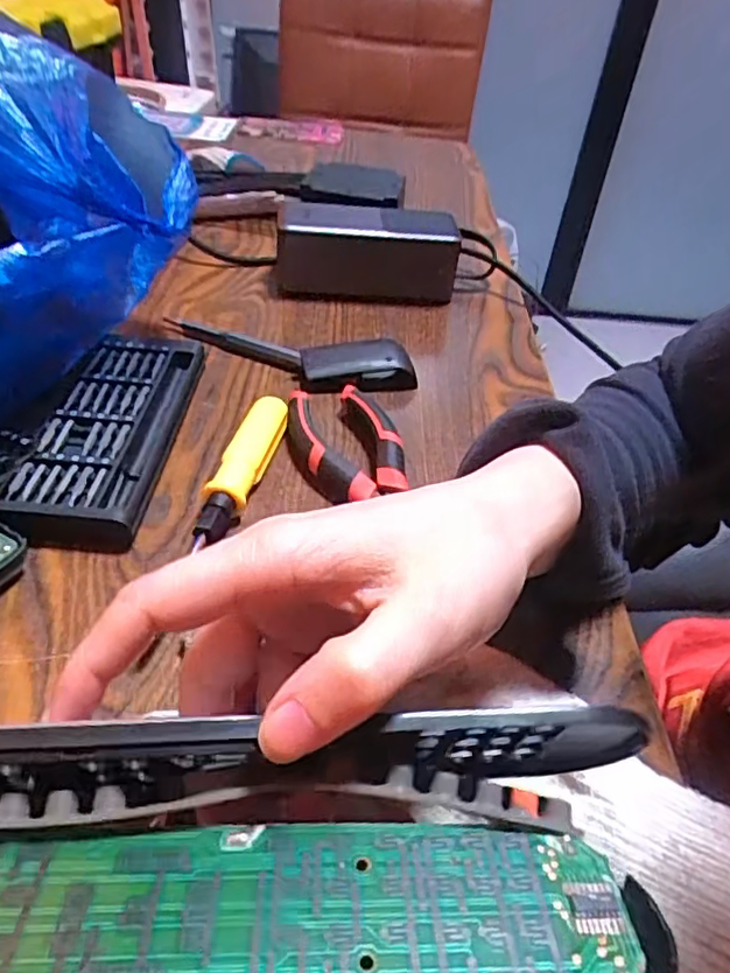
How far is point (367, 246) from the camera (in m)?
0.485
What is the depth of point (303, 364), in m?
0.418
